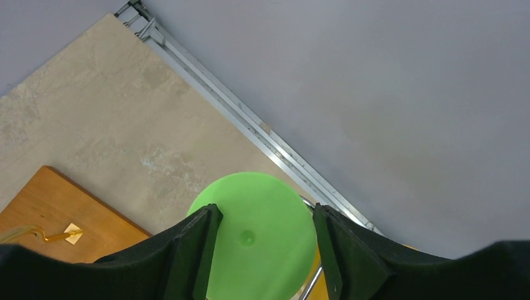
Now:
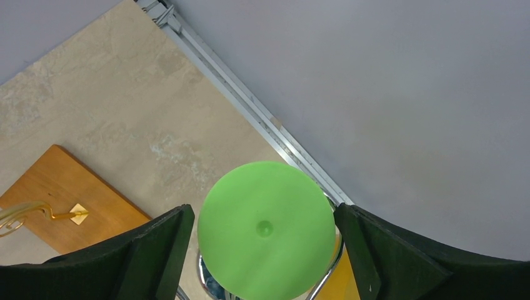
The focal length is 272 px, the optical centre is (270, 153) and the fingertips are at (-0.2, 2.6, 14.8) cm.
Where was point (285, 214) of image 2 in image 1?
[267, 222]
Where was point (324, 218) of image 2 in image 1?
[303, 222]
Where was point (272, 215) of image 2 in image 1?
[254, 223]
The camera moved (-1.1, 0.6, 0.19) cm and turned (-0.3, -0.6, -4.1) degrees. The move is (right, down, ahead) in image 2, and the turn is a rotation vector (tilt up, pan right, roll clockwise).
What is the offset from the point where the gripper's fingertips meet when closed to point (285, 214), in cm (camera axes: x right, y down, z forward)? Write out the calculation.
Match in image 1: (267, 222)
Lens distortion: small
With the camera's turn undone = (267, 222) rotated by (0.3, 0.6, 4.1) degrees = (265, 220)
Disparity in x = 265 − 285 = -20 px
Pixels from centre = 265 − 270 = -5 px
Depth = (focal length × move right − pixels from centre × move ahead) / disparity = (272 × (-1.1) − (-5) × 0.19) / (-20) = (-299.2 − (-0.95)) / (-20) = -298.25 / (-20) = 14.9 cm
Right of the camera = (x − centre x) × depth / focal length = (285 − 270) × 14.9 / 272 = 0.8 cm
Down from the camera = (y − centre y) × depth / focal length = (214 − 153) × 14.9 / 272 = 3.3 cm
From the fingertips = (right, down, depth) − fingertips = (0.8, 3.3, 14.9) − (-0.2, 2.6, 14.8) = (1.0, 0.7, 0.1) cm
Between the fingers? yes
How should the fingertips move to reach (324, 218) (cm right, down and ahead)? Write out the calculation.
Match in image 1: (303, 222)
Lens distortion: small
With the camera's turn undone = (303, 222) rotated by (0.3, 0.6, 4.1) degrees = (301, 223)
Disparity in x = 301 − 324 = -23 px
Pixels from centre = 301 − 270 = 31 px
Depth = (focal length × move right − pixels from centre × move ahead) / disparity = (272 × (-1.1) − 31 × 0.19) / (-23) = (-299.2 − 5.89) / (-23) = -305.09 / (-23) = 13.3 cm
Right of the camera = (x − centre x) × depth / focal length = (324 − 270) × 13.3 / 272 = 2.6 cm
Down from the camera = (y − centre y) × depth / focal length = (218 − 153) × 13.3 / 272 = 3.2 cm
From the fingertips = (right, down, depth) − fingertips = (2.6, 3.2, 13.3) − (-0.2, 2.6, 14.8) = (2.8, 0.6, -1.5) cm
Between the fingers? maybe
